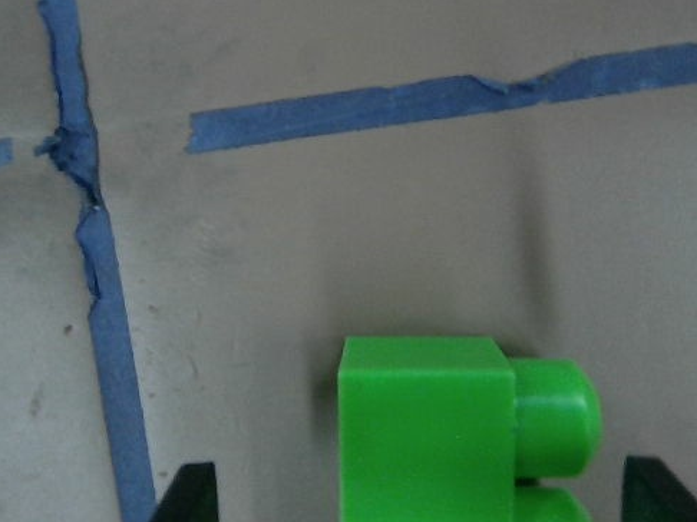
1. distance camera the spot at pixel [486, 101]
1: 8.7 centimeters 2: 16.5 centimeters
2
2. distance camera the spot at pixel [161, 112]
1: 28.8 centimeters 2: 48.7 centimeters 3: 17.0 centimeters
3
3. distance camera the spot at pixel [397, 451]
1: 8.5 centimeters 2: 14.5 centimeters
2
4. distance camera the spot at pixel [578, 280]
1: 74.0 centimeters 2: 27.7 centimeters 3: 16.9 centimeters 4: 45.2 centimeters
3
